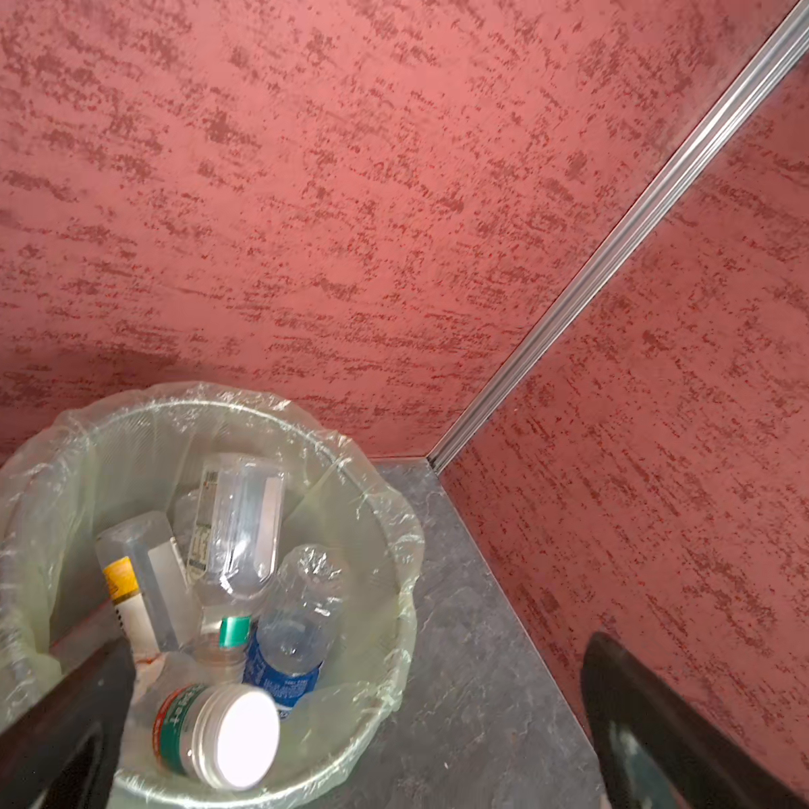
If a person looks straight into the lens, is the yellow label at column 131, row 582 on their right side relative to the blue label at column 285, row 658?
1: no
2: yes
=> 2
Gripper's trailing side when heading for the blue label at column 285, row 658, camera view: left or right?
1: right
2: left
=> 1
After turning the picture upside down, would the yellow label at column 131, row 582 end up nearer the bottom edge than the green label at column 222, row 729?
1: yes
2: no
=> 1
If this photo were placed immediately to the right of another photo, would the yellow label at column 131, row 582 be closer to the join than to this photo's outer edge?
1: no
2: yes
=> 2
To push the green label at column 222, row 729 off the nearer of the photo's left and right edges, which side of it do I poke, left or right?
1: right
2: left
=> 1
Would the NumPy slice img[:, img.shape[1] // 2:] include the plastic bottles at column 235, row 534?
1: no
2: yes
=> 1
